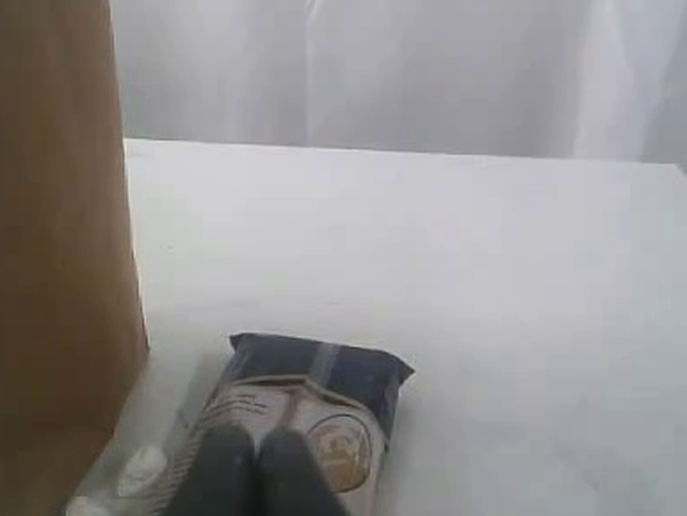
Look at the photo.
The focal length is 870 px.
Input: Depth reading at the pasta packet at <317, 394> (centimetres)? Return JSON.
Output: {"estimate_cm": 40}
Input: Now determine: pixel <52, 324> or pixel <613, 137>, which is farther from the camera? Return JSON.
Output: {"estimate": "pixel <613, 137>"}
Input: Seen from the camera, which is farther off, pixel <0, 18> or pixel <620, 194>? Return JSON.
Output: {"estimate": "pixel <620, 194>"}
Input: Camera-to-pixel <9, 346> range (centimetres)? Return JSON.
Output: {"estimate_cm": 33}
